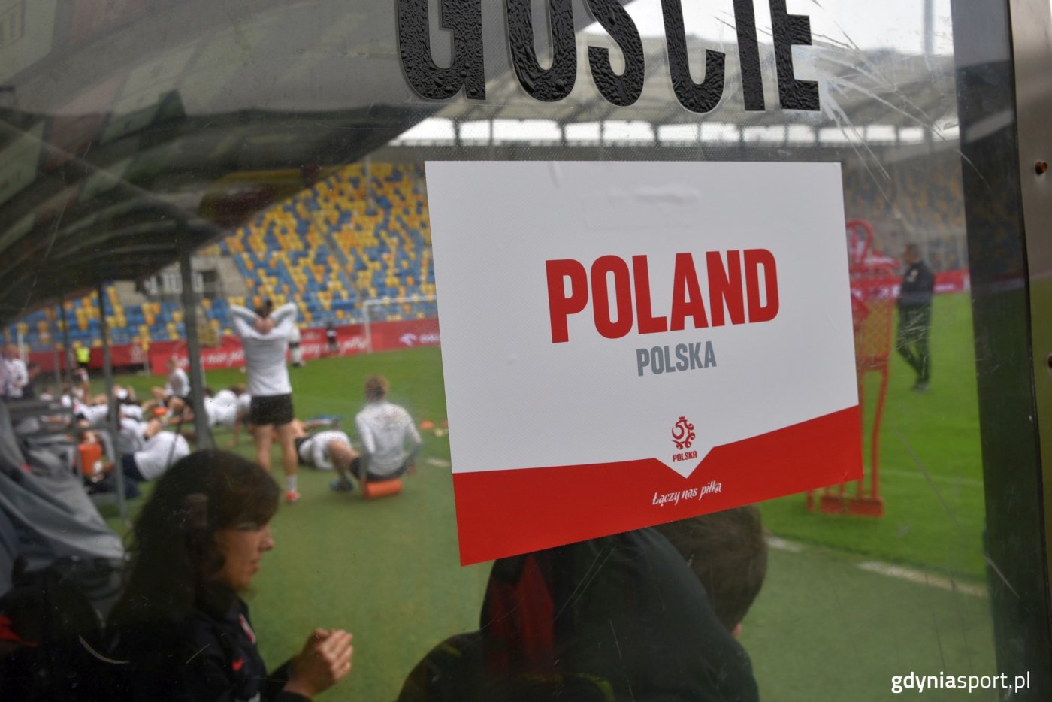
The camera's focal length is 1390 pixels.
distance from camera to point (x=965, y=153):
5.3 ft.
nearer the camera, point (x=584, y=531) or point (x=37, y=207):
Point (x=37, y=207).
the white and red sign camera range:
4.5 ft.
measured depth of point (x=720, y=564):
4.7 ft.
